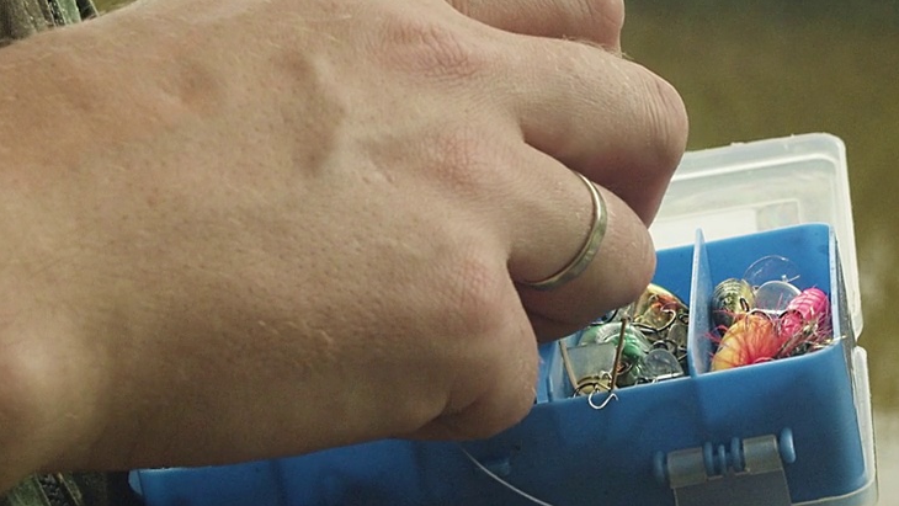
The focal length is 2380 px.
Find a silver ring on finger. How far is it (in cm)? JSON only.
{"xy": [586, 246], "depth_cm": 38.7}
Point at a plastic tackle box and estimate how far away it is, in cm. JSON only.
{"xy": [568, 443], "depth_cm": 42.9}
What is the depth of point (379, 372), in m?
0.360
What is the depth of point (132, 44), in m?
0.360
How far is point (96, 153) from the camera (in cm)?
34.6
